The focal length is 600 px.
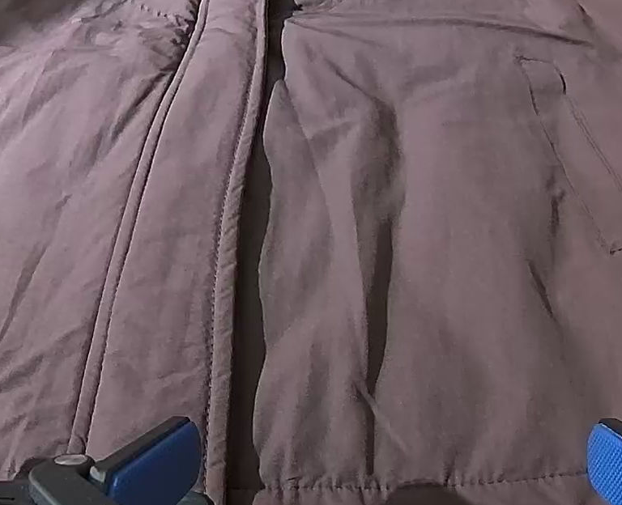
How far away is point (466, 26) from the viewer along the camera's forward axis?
37.3 cm

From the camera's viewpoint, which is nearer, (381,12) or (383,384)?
(383,384)

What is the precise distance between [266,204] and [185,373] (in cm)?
9.5

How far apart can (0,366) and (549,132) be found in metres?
0.297

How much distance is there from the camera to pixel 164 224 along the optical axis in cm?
27.8

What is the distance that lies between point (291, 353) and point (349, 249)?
0.185 ft

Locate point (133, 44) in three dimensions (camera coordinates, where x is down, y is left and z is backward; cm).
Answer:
(-13.8, 12.2, -37.6)

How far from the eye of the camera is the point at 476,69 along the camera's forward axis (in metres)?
0.344

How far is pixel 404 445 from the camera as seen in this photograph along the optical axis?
8.19 inches

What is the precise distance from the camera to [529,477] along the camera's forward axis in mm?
194

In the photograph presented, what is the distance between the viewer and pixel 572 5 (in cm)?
37.9

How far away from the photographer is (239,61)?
0.354 m

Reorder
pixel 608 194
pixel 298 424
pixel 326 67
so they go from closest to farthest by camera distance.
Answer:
pixel 298 424 < pixel 608 194 < pixel 326 67

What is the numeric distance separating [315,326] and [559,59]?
0.238 m

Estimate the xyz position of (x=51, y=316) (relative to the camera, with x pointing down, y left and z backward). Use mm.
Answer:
(27, 117, -252)

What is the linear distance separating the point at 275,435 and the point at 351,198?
0.121m

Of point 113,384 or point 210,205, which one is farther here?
point 210,205

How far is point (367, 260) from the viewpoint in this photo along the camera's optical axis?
0.858 ft

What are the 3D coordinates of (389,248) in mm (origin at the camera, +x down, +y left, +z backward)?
(-2, -35, -265)

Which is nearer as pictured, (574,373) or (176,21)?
(574,373)

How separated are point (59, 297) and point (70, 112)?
136mm

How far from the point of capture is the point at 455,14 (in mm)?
382

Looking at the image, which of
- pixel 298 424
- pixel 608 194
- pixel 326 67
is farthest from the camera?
pixel 326 67
